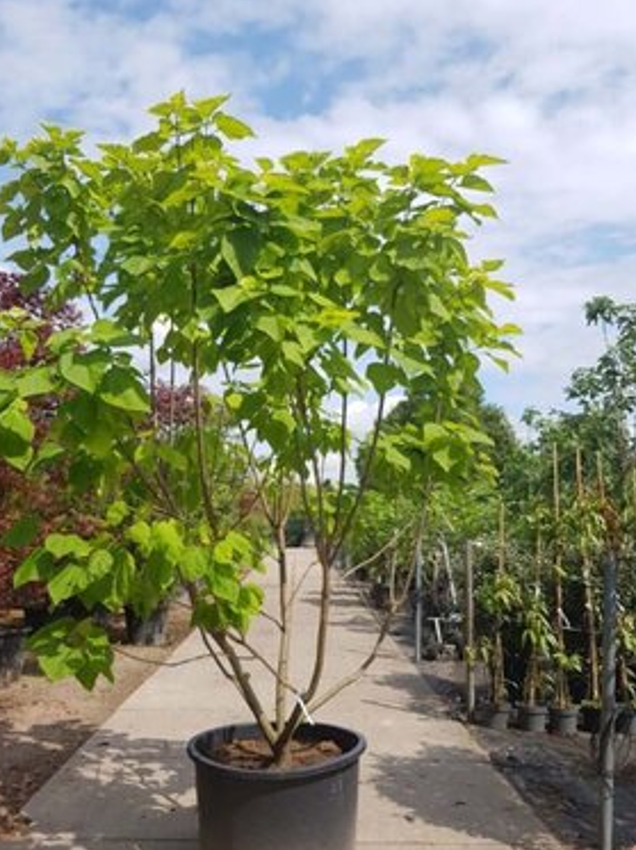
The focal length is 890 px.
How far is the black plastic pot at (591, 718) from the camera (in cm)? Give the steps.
Opposite edges: (591, 702), (591, 734)
True span ≈ 21.9 cm
Span in pixels = 734 − 702 = 32 px
Depth = focal length × true span ÷ span in pixels = 890 × 21.9 ÷ 32 = 609.1 cm
